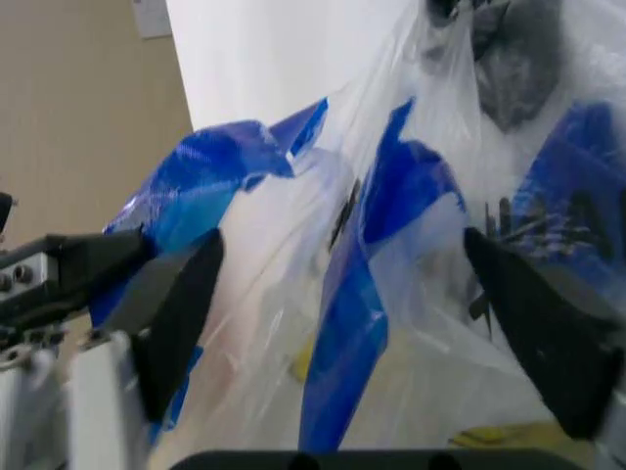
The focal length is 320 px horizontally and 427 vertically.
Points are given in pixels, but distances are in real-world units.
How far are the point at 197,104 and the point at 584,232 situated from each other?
0.770 meters

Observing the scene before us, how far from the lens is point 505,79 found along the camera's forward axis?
0.186 meters

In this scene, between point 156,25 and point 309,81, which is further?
point 156,25

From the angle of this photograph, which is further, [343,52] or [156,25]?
[156,25]

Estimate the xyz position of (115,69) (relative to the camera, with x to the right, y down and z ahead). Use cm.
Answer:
(-111.8, -73.2, 182.1)

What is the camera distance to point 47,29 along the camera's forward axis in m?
1.673

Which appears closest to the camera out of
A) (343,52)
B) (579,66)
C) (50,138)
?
(579,66)

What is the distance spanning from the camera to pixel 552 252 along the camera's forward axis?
0.181 metres

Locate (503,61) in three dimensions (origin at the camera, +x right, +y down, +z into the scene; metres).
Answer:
(0.115, -0.078, 0.185)

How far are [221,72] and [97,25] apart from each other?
5.548 ft

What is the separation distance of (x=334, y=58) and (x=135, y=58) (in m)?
1.972

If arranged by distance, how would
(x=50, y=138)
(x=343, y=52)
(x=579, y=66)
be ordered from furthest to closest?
1. (x=50, y=138)
2. (x=343, y=52)
3. (x=579, y=66)

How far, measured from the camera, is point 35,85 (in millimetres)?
1649

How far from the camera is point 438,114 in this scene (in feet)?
0.709

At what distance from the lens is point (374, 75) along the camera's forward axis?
28.1 centimetres

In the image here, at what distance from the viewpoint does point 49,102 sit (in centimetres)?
167.6

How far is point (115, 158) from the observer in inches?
71.98

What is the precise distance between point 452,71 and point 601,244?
0.358ft

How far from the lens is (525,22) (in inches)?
6.90

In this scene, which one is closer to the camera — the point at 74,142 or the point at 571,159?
the point at 571,159

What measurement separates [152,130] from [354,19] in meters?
1.925

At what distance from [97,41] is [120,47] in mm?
115

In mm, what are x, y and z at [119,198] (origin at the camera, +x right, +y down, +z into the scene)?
(-1089, -170, 1815)
